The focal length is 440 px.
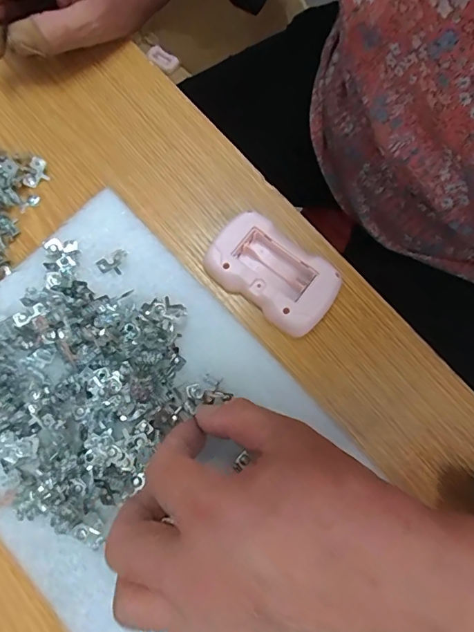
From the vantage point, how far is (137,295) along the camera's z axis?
285mm

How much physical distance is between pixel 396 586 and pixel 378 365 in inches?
5.89

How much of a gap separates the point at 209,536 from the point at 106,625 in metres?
0.13

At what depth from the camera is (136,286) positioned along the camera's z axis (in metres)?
0.29

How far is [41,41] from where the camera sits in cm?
30.1

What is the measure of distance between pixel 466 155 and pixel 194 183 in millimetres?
180

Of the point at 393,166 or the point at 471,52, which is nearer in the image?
the point at 471,52

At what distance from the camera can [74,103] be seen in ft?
1.08

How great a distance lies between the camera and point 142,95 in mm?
330

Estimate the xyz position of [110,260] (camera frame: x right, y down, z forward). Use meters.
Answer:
(-0.084, -0.037, 0.292)

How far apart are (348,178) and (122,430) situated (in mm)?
304

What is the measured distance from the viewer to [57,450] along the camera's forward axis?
25.8 centimetres

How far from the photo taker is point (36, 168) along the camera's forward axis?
0.31 meters

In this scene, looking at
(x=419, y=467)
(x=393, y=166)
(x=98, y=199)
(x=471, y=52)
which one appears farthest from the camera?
(x=393, y=166)

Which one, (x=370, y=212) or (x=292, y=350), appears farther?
(x=370, y=212)

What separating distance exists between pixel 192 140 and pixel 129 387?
0.19 metres

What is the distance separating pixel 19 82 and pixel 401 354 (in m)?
0.35

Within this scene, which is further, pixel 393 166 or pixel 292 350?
pixel 393 166

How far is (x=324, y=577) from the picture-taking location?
16.3 centimetres

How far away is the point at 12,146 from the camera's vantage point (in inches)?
12.47

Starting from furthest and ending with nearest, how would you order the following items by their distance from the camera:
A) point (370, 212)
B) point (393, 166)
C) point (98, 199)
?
point (370, 212) → point (393, 166) → point (98, 199)

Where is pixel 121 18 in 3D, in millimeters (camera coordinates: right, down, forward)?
(-85, -219, 323)

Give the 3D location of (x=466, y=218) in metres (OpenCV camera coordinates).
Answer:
(0.170, -0.072, 0.325)
